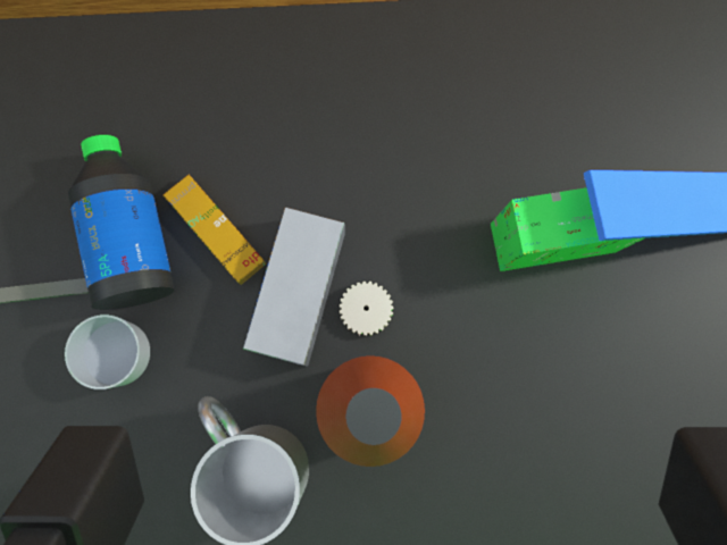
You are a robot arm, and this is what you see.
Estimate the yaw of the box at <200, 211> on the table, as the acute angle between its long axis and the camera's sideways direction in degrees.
49°
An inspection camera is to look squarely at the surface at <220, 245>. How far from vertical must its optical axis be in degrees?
0°
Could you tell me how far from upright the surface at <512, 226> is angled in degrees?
1°
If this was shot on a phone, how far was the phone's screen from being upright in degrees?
81°
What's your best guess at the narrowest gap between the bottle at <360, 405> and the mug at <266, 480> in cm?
3.0 cm
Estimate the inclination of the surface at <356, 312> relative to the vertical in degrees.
90°
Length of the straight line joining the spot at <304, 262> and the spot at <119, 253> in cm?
14.5 cm
